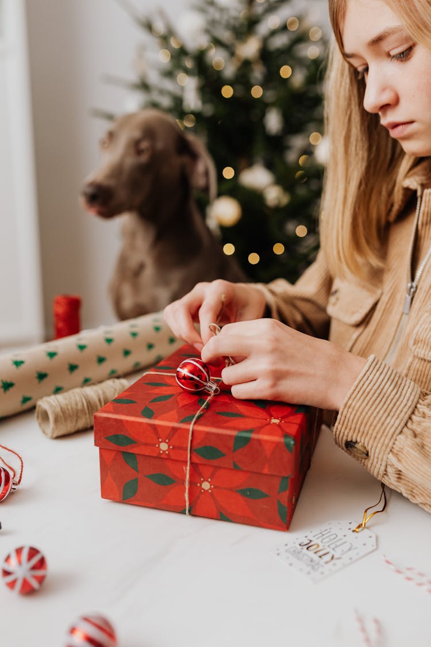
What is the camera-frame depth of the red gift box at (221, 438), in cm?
61.0
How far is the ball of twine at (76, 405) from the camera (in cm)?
81.8
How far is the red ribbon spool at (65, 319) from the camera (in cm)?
111.4
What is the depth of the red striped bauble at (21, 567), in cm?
48.5
